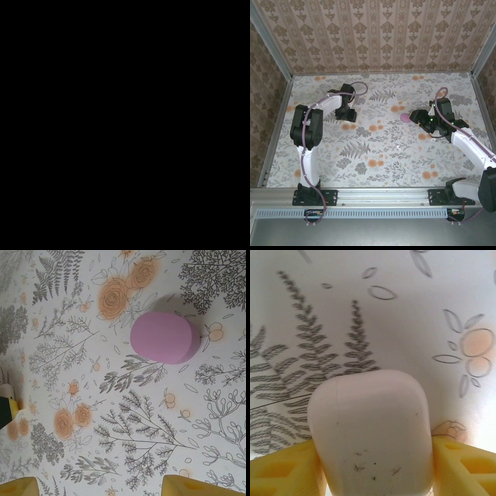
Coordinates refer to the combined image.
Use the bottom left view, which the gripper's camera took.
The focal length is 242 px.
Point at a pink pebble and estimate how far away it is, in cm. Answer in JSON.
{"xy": [165, 337], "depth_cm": 19.7}
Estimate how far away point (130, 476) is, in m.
0.26
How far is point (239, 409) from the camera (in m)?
0.18
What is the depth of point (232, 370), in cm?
18.7
